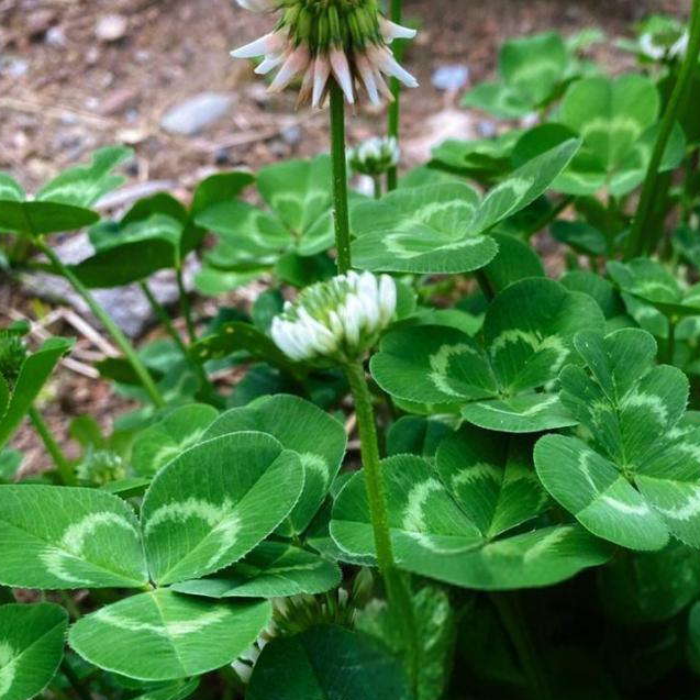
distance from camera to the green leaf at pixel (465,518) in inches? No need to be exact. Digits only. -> 7
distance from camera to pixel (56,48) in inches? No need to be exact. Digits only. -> 14
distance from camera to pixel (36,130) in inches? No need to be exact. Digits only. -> 13
